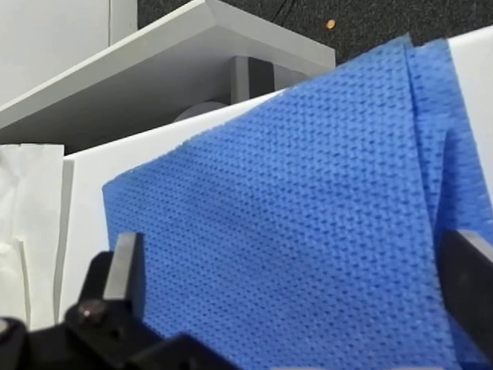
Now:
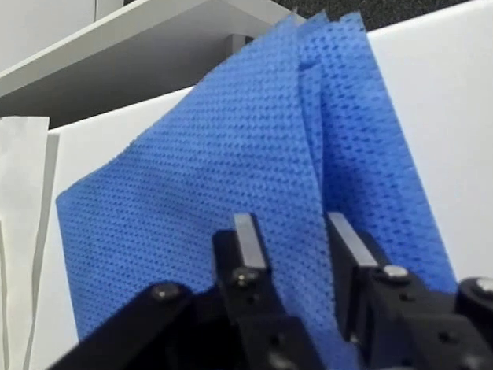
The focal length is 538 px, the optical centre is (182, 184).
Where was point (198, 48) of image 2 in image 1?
[204, 69]
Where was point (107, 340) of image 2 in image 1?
on the gripper
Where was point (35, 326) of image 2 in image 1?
hidden
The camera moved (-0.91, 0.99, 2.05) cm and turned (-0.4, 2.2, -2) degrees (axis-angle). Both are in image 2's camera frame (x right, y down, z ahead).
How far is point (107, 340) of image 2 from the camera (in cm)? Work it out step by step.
In image 1: it moves with the camera, so can't triangulate
Estimated depth ≈ 10.7 cm
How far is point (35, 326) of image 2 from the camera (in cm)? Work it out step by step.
In image 1: hidden, so can't triangulate
Estimated depth ≈ 33.4 cm
